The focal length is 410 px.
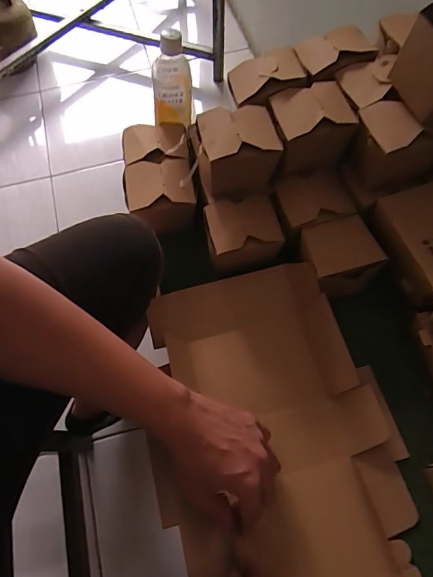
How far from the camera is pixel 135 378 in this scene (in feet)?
1.318

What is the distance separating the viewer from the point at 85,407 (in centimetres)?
79.3

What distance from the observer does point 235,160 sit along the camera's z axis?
528 millimetres

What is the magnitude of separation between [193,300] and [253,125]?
0.818 ft

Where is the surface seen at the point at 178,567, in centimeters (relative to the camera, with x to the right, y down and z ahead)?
(-7.9, 57.4, 84.6)

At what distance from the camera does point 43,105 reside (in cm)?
152.7

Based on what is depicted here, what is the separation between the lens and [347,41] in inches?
23.35

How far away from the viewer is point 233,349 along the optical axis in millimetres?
580

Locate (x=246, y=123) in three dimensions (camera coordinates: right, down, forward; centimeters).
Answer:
(3.8, -21.2, 52.6)

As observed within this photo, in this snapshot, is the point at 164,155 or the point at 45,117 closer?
the point at 164,155

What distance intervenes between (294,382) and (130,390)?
0.818 feet

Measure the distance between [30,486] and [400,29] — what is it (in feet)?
3.574

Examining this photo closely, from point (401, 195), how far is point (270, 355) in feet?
0.931

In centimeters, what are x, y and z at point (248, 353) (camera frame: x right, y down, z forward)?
(4.4, 9.1, 57.8)

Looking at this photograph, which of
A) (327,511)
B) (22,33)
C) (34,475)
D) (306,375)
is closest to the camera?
(327,511)

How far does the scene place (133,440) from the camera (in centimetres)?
93.4

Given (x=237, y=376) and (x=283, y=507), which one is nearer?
(x=283, y=507)

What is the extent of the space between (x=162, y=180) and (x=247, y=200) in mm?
126

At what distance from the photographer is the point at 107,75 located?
5.122 ft

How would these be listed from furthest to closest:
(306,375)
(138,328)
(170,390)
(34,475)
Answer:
1. (34,475)
2. (138,328)
3. (306,375)
4. (170,390)

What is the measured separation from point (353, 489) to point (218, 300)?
29.3 cm

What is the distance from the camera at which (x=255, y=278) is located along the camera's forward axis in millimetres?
589

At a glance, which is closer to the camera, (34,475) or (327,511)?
(327,511)
